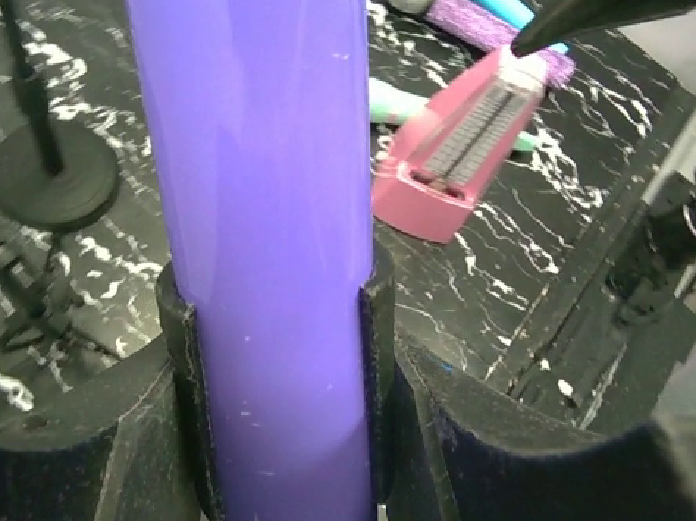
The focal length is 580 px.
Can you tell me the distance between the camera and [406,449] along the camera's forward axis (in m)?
0.105

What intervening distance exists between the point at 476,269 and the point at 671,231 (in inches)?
8.79

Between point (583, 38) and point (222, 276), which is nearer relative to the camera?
point (222, 276)

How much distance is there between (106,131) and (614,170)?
0.572 m

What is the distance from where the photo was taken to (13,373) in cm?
43.3

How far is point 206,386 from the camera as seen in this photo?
103 mm

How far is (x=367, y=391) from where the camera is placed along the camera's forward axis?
108 millimetres

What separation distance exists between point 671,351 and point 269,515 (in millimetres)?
637

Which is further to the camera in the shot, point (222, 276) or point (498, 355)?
point (498, 355)

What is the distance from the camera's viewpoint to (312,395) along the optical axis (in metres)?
0.099

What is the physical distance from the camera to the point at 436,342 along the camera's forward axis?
555 mm

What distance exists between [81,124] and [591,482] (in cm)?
55.8

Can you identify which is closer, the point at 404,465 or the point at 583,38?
the point at 404,465

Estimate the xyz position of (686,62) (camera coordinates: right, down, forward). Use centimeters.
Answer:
(45.8, -26.9, 80.8)

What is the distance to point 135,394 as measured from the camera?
0.279 ft

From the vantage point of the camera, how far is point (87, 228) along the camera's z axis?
490 millimetres

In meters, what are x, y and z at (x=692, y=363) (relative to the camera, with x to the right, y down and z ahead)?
(0.363, 0.109, 0.637)

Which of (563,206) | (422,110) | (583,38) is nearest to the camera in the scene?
(422,110)

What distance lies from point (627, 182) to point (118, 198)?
0.574 meters

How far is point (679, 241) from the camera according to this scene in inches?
24.95

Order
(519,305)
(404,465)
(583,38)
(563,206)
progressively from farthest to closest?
(583,38) → (563,206) → (519,305) → (404,465)

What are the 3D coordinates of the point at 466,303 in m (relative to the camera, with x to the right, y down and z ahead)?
(0.116, 0.042, 0.579)

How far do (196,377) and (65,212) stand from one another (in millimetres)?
435
